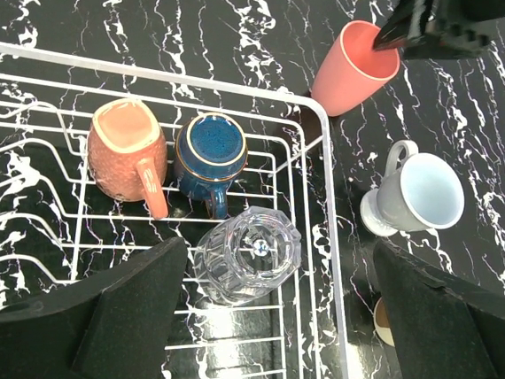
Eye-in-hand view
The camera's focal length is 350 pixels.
width across the salmon mug seen at (127, 150): 60 mm
straight-line distance the dark blue cup seen at (211, 153) to the salmon mug seen at (127, 150): 64 mm
breadth of the dark blue cup: 55 mm
the pale mug seen at (420, 196) est. width: 89 mm
